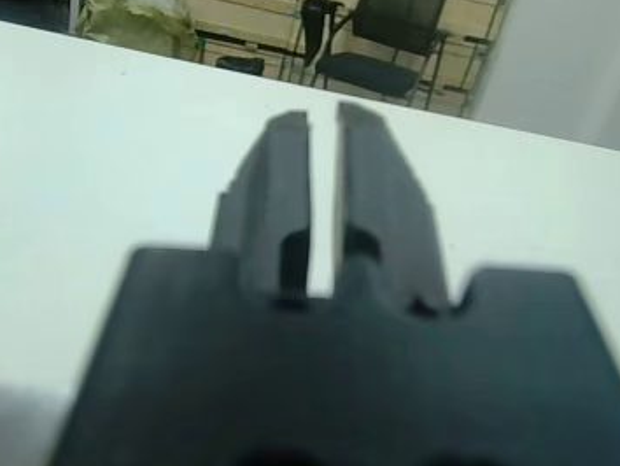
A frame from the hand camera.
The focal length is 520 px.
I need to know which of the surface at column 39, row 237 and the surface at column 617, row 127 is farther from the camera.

The surface at column 617, row 127

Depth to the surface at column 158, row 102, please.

52.3 centimetres

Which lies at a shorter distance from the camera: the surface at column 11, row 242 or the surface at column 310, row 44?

The surface at column 11, row 242

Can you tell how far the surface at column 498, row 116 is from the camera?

261.3 centimetres

